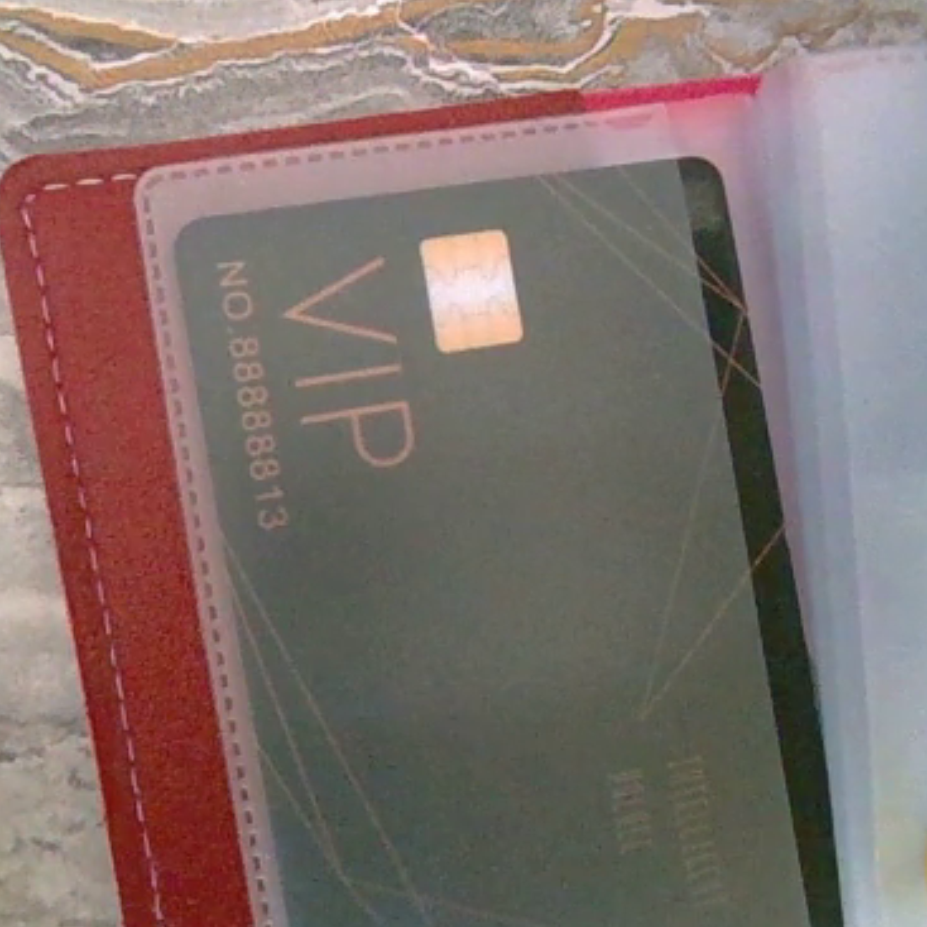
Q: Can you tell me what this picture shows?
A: A dark VIP card sits in a clear plastic sleeve inside a red stitched holder, on a marble-patterned surface.
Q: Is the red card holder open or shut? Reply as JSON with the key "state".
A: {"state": "open"}
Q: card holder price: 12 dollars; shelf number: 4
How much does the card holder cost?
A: The card holder costs 12 dollars.
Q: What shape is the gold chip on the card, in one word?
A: Rectangular
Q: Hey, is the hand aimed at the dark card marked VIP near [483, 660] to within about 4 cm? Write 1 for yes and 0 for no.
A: 1
